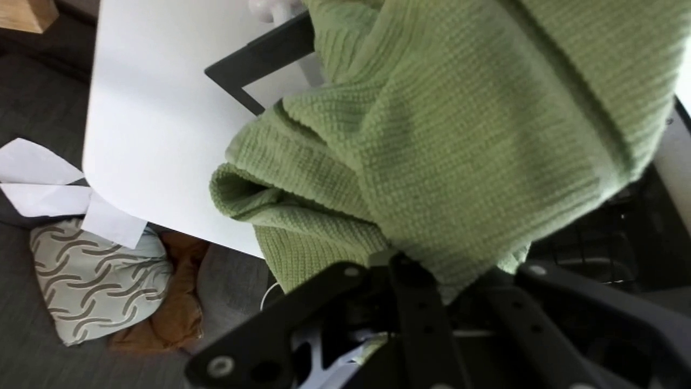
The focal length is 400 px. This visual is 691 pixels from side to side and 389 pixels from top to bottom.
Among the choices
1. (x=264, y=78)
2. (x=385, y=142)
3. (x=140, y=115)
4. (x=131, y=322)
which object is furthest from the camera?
(x=131, y=322)

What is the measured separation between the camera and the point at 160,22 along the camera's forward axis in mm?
317

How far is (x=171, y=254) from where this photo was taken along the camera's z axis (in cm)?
118.9

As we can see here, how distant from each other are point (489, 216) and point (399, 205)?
2.7 cm

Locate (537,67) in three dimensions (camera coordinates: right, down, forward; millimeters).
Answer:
(52, -35, 109)

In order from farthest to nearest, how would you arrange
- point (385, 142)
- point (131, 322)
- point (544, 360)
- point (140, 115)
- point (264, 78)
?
point (131, 322), point (140, 115), point (264, 78), point (385, 142), point (544, 360)

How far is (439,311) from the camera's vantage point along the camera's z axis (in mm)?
95

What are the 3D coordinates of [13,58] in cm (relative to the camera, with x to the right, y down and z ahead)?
(-72.2, -29.8, 85.6)

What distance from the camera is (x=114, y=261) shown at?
3.737 ft

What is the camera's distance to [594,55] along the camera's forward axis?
0.334ft

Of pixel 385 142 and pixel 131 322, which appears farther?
pixel 131 322

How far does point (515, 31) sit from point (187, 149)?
395 mm

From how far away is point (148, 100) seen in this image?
0.38 meters

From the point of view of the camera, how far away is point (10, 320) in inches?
43.85

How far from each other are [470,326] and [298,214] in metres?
0.08

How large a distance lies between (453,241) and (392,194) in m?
0.02

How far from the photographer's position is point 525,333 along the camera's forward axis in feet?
0.28

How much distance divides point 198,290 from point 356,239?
109.8 cm

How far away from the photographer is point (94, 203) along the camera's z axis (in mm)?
1055

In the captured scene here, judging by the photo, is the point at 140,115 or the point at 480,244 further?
the point at 140,115

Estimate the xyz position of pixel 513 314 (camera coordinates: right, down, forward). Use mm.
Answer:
(39, 28, 93)

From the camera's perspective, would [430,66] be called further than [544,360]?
Yes

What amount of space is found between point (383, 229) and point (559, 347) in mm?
61
